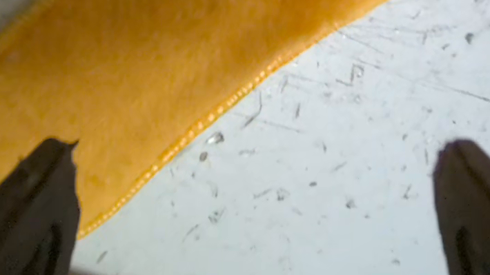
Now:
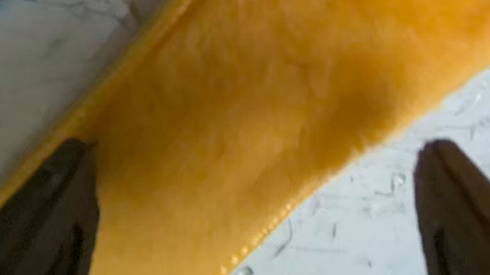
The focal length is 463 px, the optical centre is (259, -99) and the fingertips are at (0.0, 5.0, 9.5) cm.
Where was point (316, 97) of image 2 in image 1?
out of view
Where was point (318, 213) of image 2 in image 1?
[285, 91]
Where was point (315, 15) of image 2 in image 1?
out of view
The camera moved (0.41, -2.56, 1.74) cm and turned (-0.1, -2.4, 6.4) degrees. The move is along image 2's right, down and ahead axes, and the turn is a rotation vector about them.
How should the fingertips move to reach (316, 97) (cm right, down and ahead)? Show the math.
Same point in image 1: out of view, so can't triangulate
Depth by eye ≈ 10.0 cm
Right of the camera ≈ 1.2 cm
Down from the camera ≈ 4.0 cm
Offset = (right, down, depth) - fingertips = (1.2, 4.0, 10.0) - (0.0, 5.0, 9.5) = (1.2, -1.0, 0.5) cm
Between the fingers? maybe
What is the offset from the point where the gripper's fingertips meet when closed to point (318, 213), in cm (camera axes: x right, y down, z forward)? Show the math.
Same point in image 1: (285, 91)
Lens distortion: small
Without the rotation = (285, 91) rotated by (0.1, 2.4, -6.4) degrees = (326, 86)
Disparity in y = 86 - 213 = -127 px
Pixels from centre = 86 - (-99) = 185 px
Depth = (focal length * move down - pixels from centre * move ahead) / disparity = (463 * (-2.56) - 185 * 1.74) / (-127) = (-1185.28 - 321.9) / (-127) = -1507.18 / (-127) = 11.9 cm
Right of the camera ≈ 1.5 cm
Down from the camera ≈ 7.5 cm
Offset = (right, down, depth) - fingertips = (1.5, 7.5, 11.9) - (0.0, 5.0, 9.5) = (1.5, 2.5, 2.4) cm
Between the fingers? no
